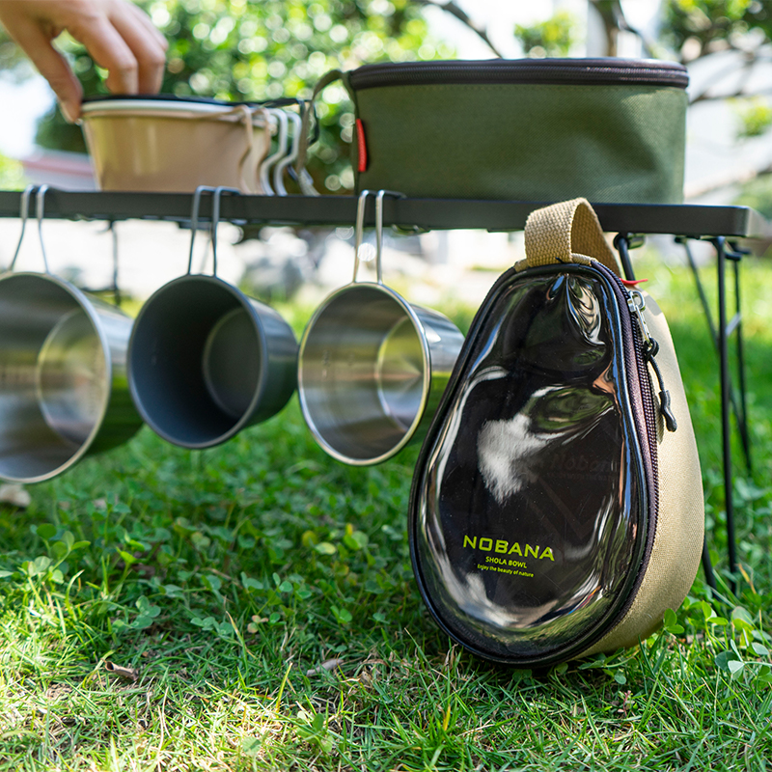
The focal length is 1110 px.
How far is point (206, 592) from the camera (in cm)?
70.9
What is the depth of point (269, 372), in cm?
69.5
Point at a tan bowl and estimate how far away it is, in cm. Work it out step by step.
Location: (175, 143)
Edges: (86, 139), (269, 147)
Apparent span = sqrt((269 - 86)^2 + (147 - 139)^2) = 183 px
Physical span: about 12.2 cm
Distance = focal length * physical span / apparent span = 1110 * 12.2 / 183 = 74.0 cm
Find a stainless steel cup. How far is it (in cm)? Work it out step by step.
Location: (373, 365)
Edges: (360, 465), (387, 193)
Apparent span = sqrt((387 - 360)^2 + (465 - 193)^2) = 273 px
Physical span: about 18.4 cm
Distance = focal length * physical span / apparent span = 1110 * 18.4 / 273 = 74.8 cm
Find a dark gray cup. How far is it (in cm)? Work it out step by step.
Location: (209, 354)
Edges: (207, 188), (207, 447)
Apparent span = 447 - 188 = 259 px
Physical span: about 17.8 cm
Distance = focal length * physical span / apparent span = 1110 * 17.8 / 259 = 76.3 cm
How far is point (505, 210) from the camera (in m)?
0.665
